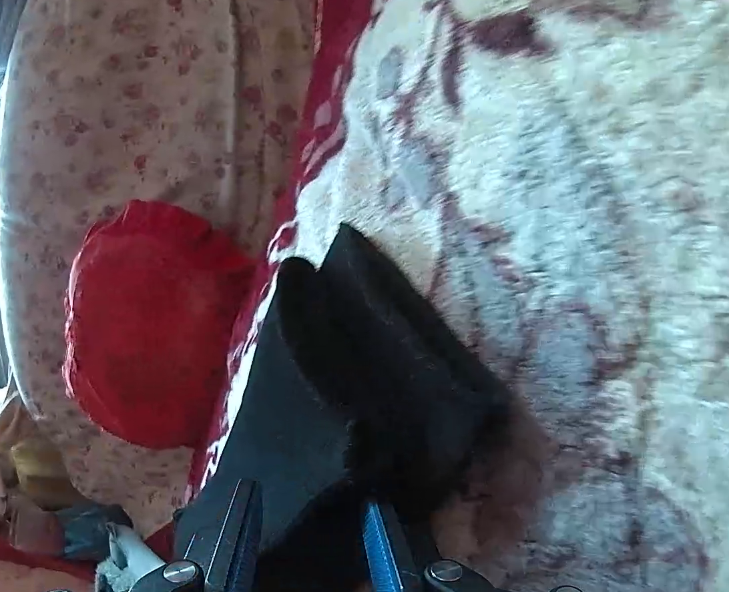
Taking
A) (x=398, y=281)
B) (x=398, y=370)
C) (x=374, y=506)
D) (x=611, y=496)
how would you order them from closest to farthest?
1. (x=611, y=496)
2. (x=374, y=506)
3. (x=398, y=370)
4. (x=398, y=281)

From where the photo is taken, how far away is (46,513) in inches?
34.25

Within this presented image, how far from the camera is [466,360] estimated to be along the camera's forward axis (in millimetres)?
116

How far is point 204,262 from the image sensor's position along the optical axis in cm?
48.5

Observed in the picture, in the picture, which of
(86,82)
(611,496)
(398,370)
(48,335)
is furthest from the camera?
(48,335)

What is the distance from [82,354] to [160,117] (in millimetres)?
363

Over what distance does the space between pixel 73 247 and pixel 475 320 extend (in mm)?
691

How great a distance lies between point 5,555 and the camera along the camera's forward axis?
0.81 m

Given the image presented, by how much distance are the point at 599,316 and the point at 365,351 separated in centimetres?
8.2

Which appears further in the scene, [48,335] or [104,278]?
[48,335]

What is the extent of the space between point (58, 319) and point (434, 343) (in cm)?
78.8

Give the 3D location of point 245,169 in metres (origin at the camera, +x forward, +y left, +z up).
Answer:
(0.481, 0.140, 0.162)

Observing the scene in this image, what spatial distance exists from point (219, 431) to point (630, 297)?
39.9 centimetres

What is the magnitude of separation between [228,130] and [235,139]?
17mm

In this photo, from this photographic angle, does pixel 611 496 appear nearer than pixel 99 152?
Yes

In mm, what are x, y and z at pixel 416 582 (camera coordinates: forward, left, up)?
(69, -13, -57)

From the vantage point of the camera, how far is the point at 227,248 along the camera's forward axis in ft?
1.66

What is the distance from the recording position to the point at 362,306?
0.15 metres

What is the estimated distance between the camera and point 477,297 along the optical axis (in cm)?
11.6

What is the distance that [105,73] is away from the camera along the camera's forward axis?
45.3 centimetres

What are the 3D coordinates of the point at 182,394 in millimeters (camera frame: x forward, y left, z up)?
(527, 255, -132)

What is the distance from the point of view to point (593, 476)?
0.08 m
